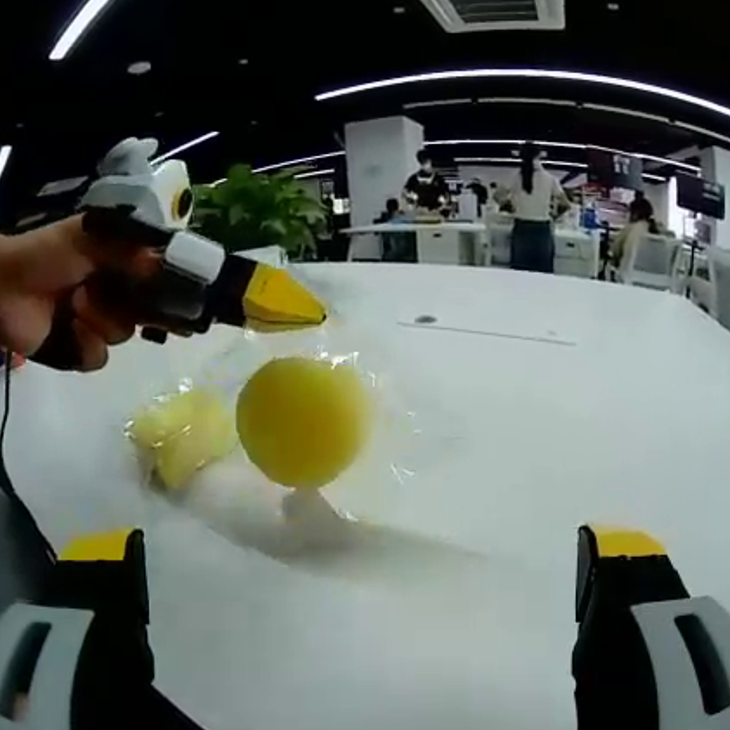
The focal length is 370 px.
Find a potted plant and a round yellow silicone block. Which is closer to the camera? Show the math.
Potted plant: pixel (252, 210), depth ~ 71.3 cm
Round yellow silicone block: pixel (302, 410), depth ~ 19.8 cm
Comparison: 19.8 < 71.3
Answer: round yellow silicone block
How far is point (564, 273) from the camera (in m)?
2.655
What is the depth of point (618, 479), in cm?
23.5
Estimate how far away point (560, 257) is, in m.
2.609
